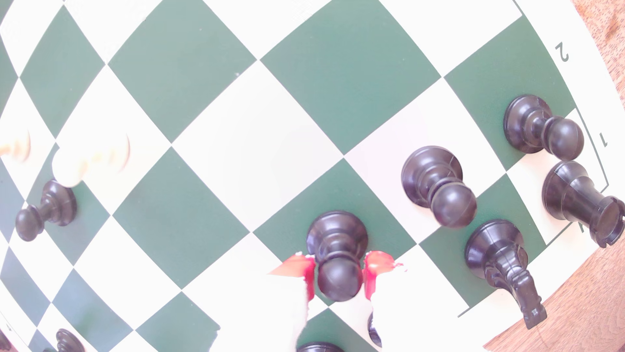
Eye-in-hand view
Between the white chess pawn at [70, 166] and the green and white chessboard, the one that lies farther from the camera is the green and white chessboard.
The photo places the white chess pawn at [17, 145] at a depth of 4.1 in.
